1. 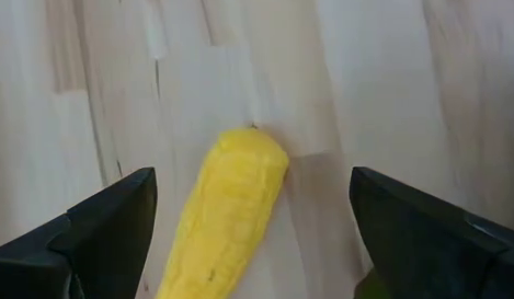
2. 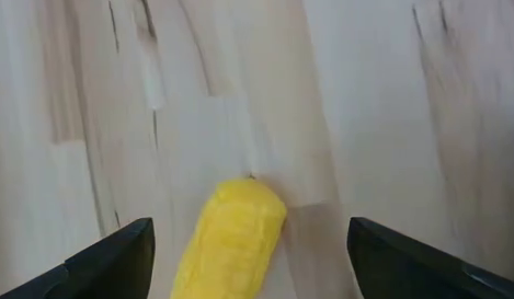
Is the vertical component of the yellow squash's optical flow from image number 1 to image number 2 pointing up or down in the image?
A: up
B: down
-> B
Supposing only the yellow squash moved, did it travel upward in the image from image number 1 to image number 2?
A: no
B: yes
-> A
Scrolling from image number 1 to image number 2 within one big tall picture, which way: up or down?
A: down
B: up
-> B
